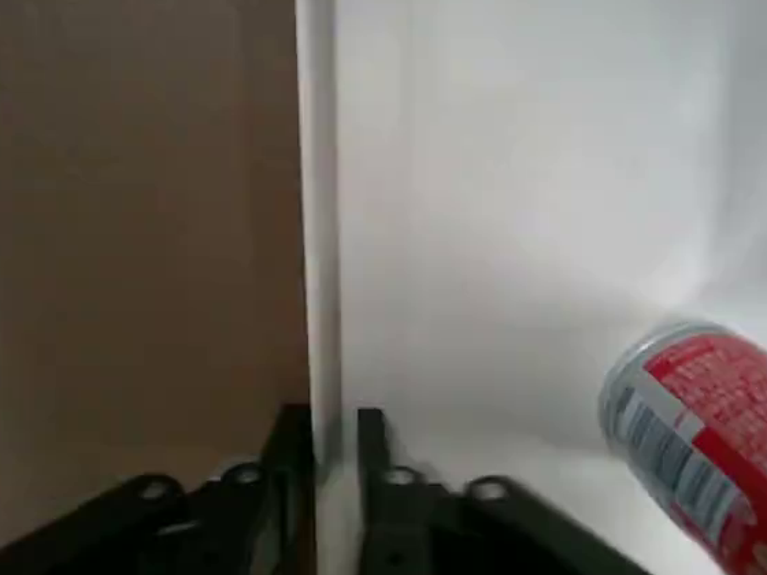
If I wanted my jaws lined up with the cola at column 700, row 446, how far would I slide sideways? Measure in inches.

right: 3.2 inches

